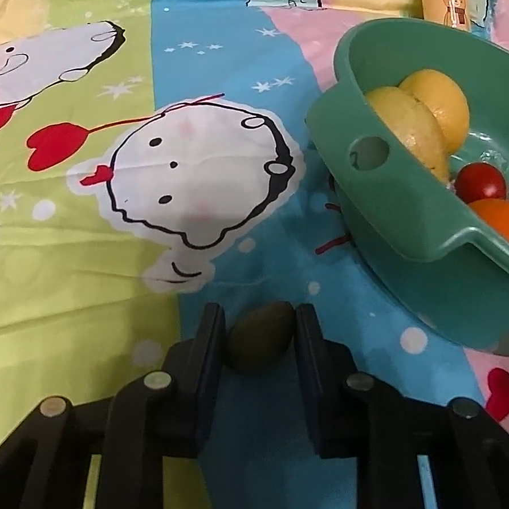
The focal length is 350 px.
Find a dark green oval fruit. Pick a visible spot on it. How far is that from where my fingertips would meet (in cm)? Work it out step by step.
Where the fingertips would meet: pixel (263, 318), depth ≈ 13.1 cm
Dark green oval fruit: pixel (261, 338), depth ≈ 10.9 cm
Forward = object depth - fingertip depth = 10.9 - 13.1 = -2.2 cm
Right of the fingertips ≈ -0.1 cm
Down from the fingertips ≈ 0.1 cm
Straight-line distance = √(forward² + right² + down²) = √((-2.2)² + (-0.1)² + 0.1²) = 2.2 cm
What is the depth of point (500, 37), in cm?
48.0
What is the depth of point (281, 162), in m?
0.18
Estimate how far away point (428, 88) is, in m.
0.17
